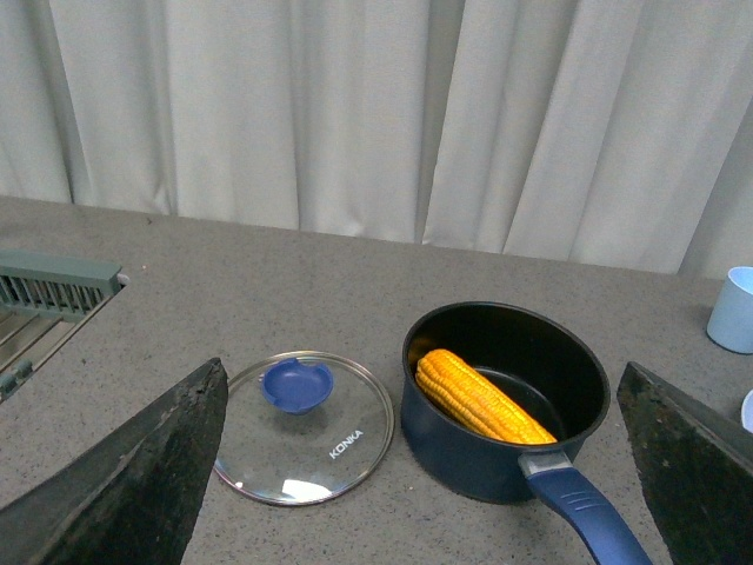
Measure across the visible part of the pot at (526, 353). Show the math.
Actual size ≈ 15.5 cm
Edges: (501, 503), (582, 341)
Size in the image = √((582 − 501)² + (503 − 341)²) = 181 px
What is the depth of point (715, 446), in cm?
7.4
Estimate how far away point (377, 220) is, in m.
0.717
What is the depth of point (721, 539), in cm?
7.3
